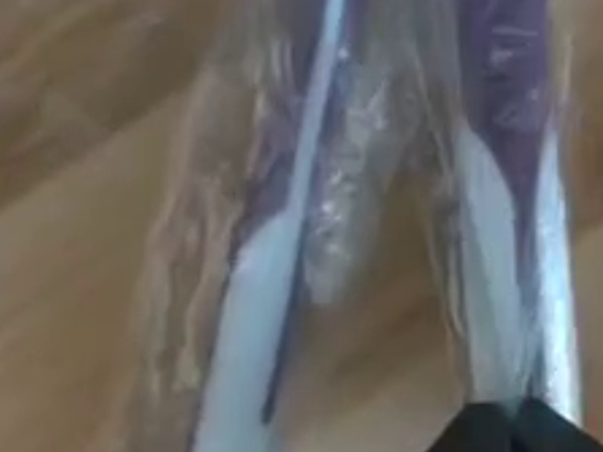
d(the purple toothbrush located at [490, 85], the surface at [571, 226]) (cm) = 2.1
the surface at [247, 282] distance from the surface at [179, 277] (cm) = 0.7
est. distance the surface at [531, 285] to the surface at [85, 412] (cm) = 5.3
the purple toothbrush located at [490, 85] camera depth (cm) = 9.7
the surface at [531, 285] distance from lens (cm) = 10.3
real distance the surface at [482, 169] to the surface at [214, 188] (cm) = 3.0
